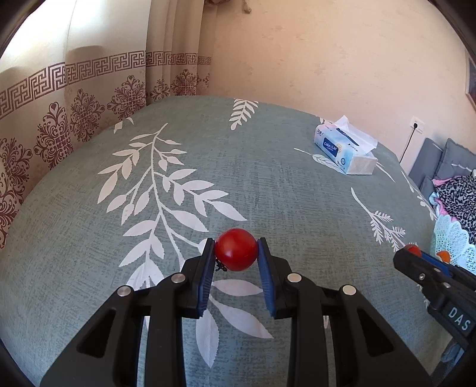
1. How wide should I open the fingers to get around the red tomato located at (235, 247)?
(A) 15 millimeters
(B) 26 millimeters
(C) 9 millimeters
(B) 26 millimeters
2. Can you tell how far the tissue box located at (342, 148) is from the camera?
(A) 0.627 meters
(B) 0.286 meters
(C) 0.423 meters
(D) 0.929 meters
(B) 0.286 meters
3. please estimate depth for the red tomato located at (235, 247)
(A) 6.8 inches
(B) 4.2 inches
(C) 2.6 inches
(B) 4.2 inches
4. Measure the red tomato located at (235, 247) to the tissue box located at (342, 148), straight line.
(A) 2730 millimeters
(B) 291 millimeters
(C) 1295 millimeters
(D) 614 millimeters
(B) 291 millimeters
